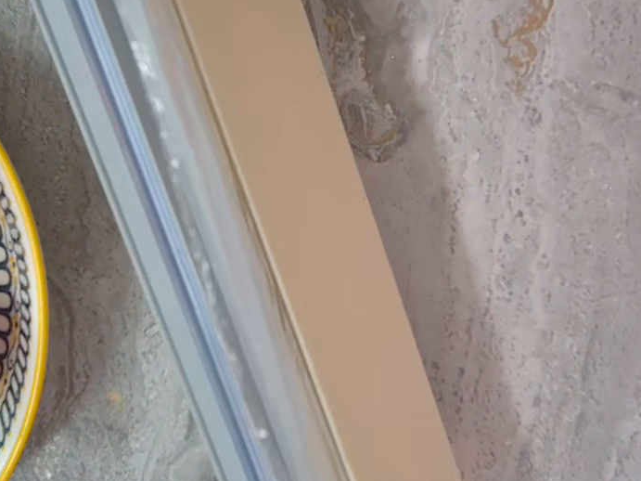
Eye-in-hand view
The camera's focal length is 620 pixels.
Query: Work out how far the point at (501,209) is from the camera's viewpoint. (in cm) Round it. Say it as you would aloud.
Result: Twenty-four centimetres
Query: Report the depth value at the point at (576,382). (in cm) Round it. Say it as you would aloud.
Result: Twenty-five centimetres
Query: The point at (501,470) is how far from the point at (554,377), in cm? Round it. Say it as you would aloud.
Result: Four centimetres
